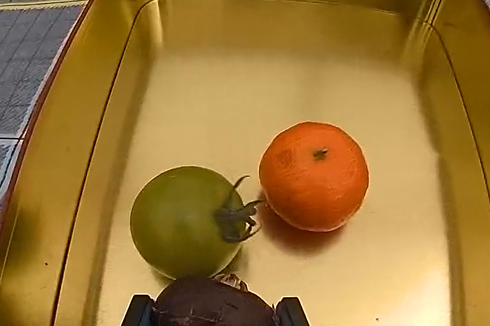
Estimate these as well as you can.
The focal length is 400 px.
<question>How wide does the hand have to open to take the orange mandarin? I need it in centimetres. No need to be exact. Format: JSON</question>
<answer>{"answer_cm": 4}</answer>
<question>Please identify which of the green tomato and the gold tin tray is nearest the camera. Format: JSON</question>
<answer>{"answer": "green tomato"}</answer>
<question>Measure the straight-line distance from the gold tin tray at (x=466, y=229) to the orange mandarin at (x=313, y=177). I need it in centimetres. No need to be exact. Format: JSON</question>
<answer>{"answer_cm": 8}</answer>
